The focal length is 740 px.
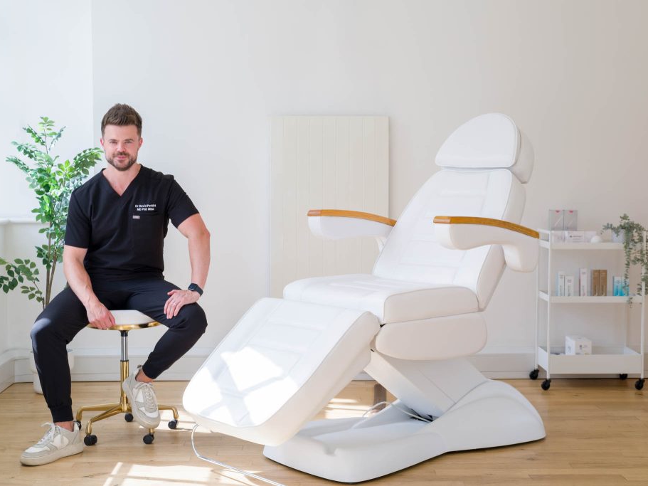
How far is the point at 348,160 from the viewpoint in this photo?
11.8 ft

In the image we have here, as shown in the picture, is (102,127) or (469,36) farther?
(469,36)

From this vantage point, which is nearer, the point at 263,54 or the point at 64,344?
the point at 64,344

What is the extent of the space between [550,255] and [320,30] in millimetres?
1544

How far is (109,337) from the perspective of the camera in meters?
3.62

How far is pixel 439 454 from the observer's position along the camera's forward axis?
2.47 meters

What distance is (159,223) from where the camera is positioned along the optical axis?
282 centimetres

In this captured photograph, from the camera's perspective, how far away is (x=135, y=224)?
2.77 metres

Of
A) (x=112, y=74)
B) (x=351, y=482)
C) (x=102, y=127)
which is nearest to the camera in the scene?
(x=351, y=482)

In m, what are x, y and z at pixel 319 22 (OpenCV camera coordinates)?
(-0.02, -1.08, 3.60)

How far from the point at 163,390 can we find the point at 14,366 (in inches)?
29.8

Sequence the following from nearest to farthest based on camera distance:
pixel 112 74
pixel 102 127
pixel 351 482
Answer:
pixel 351 482 < pixel 102 127 < pixel 112 74

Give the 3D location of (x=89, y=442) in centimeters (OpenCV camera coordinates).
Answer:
(-83, 71, 261)

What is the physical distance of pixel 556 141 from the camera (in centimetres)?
368

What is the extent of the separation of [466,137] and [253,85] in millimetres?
1236

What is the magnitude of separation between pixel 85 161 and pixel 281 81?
3.30 feet

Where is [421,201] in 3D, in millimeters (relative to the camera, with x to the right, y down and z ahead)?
(379, -160, 2868)

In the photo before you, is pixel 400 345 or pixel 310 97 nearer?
pixel 400 345

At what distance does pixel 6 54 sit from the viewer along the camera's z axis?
3715 millimetres

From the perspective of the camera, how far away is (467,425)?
2527 millimetres

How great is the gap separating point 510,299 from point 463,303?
138 cm

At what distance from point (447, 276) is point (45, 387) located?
142cm

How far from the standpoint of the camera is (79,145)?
374cm
